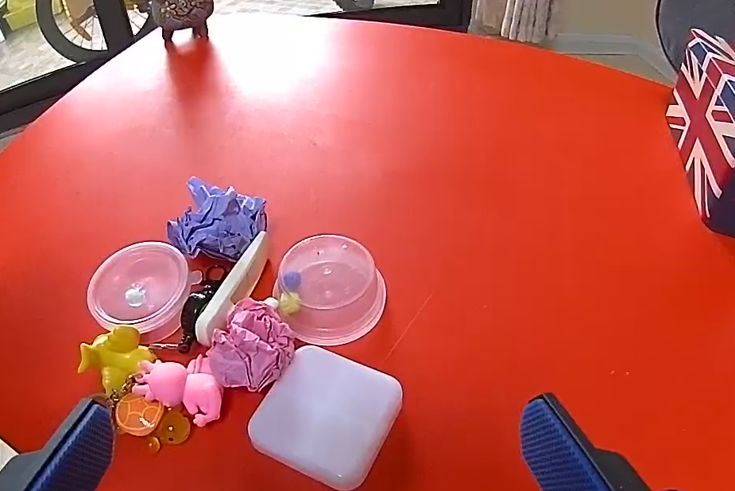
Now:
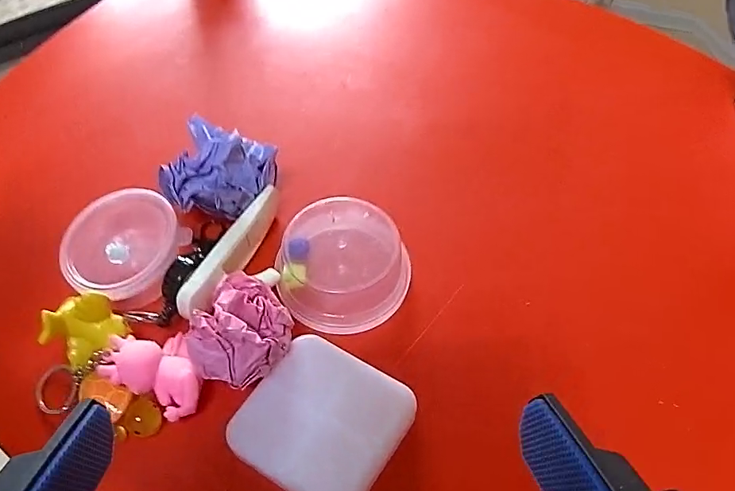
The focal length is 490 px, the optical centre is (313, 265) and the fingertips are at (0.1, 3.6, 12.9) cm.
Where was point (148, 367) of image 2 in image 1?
[177, 383]
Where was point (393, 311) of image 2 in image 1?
[374, 323]
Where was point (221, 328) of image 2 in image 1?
[238, 341]
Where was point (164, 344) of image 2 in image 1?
[188, 365]
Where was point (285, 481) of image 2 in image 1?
[300, 463]
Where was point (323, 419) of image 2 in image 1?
[327, 411]
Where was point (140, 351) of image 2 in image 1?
[168, 371]
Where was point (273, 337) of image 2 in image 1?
[280, 347]
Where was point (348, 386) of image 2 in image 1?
[344, 382]
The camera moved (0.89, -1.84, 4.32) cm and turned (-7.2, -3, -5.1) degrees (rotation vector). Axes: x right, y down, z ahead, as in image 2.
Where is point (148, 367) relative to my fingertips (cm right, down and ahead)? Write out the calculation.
Same point in image 1: (177, 383)
Lens distortion: small
Without the rotation = (177, 383) rotated by (7.2, 3, 5.1) degrees = (200, 307)
Disparity in y = 307 − 367 = -60 px
Pixels from centre = 307 − 265 = 42 px
Depth = (focal length × move down − pixels from centre × move ahead) ÷ disparity = (490 × (-1.84) − 42 × 4.32) ÷ (-60) = (-901.6 − 181.44) ÷ (-60) = -1083.04 ÷ (-60) = 18.1 cm
Right of the camera ≈ -6.4 cm
Down from the camera ≈ 3.9 cm
Offset = (right, down, depth) − fingertips = (-6.4, 3.9, 18.1) − (0.1, 3.6, 12.9) = (-6.5, 0.3, 5.2) cm
Between the fingers? no
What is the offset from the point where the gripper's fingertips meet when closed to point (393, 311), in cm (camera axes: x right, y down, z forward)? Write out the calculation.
Same point in image 1: (374, 323)
Lens distortion: small
Without the rotation = (374, 323) rotated by (7.2, 3, 5.1) degrees = (397, 268)
Disparity in y = 268 − 311 = -43 px
Pixels from centre = 268 − 265 = 3 px
Depth = (focal length × move down − pixels from centre × move ahead) ÷ disparity = (490 × (-1.84) − 3 × 4.32) ÷ (-43) = (-901.6 − 12.96) ÷ (-43) = -914.56 ÷ (-43) = 21.3 cm
Right of the camera = (x − centre x) × depth ÷ focal length = (393 − 313) × 21.3 ÷ 490 = 3.5 cm
Down from the camera = (y − centre y) × depth ÷ focal length = (311 − 265) × 21.3 ÷ 490 = 2.0 cm
Offset = (right, down, depth) − fingertips = (3.5, 2.0, 21.3) − (0.1, 3.6, 12.9) = (3.4, -1.6, 8.4) cm
Between the fingers? no
